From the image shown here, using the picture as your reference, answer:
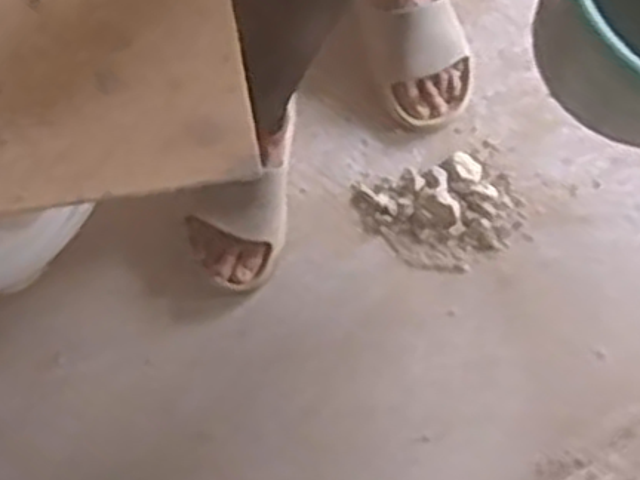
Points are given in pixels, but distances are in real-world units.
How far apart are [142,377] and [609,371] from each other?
1.602 ft

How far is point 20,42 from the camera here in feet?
1.990

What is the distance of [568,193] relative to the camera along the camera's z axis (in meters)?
1.151

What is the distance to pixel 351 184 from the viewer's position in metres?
1.123

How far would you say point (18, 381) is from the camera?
0.977 m

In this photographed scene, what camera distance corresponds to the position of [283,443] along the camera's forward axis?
1.024 meters

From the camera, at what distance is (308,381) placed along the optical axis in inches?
41.24

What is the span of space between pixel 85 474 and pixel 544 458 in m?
0.469

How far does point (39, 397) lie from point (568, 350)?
0.564 metres

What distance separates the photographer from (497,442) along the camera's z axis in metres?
1.061

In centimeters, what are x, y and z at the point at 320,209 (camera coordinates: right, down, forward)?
(-0.6, -3.7, 111.1)

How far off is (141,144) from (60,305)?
455 mm

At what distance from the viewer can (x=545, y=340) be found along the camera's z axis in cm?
109.8

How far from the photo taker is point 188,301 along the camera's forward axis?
3.383 ft

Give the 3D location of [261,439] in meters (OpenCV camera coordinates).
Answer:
(-0.069, 0.206, 1.019)

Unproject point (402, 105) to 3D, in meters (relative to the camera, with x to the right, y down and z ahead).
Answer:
(0.089, -0.159, 1.132)
